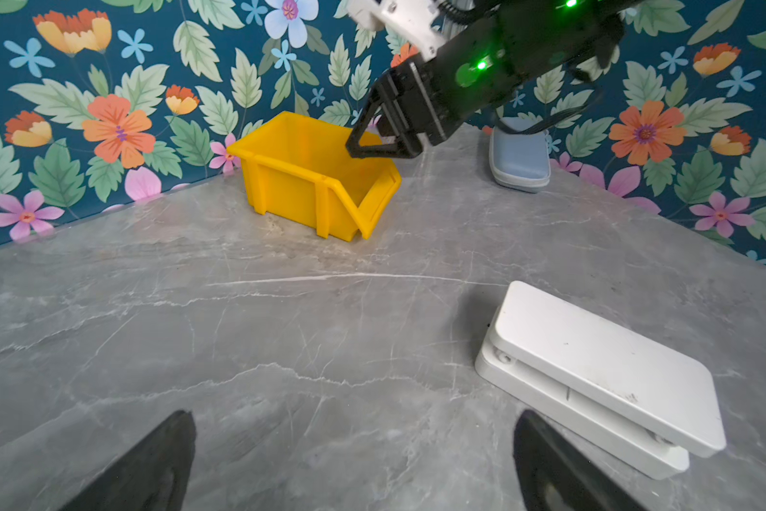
1. Is the yellow bin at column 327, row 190 inside 20 inches of the manipulator's finger tips? True or false?
true
